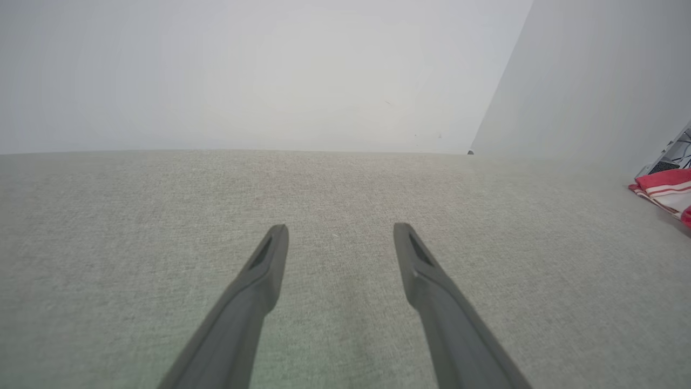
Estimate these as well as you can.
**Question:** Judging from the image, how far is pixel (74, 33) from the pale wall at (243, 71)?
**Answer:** 9.2 inches.

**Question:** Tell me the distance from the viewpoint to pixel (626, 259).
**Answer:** 8.7 inches.

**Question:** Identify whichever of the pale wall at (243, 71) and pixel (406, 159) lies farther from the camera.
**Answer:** The pale wall at (243, 71).

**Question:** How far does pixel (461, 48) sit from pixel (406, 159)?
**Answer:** 13.4 inches.

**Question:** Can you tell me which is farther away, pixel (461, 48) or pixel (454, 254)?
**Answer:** Pixel (461, 48).

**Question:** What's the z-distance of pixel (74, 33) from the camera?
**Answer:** 13.9 inches.

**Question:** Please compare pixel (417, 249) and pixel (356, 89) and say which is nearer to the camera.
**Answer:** Pixel (417, 249).

